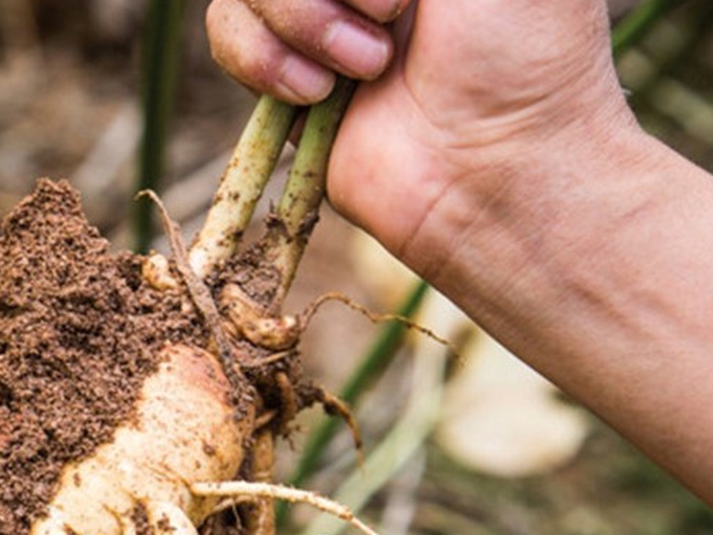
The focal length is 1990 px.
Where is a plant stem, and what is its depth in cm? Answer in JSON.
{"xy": [305, 186], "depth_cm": 53.1}
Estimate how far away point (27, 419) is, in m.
0.501
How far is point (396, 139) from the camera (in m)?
0.531
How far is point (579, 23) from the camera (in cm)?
51.0
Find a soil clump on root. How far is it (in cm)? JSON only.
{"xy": [20, 427], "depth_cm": 50.1}
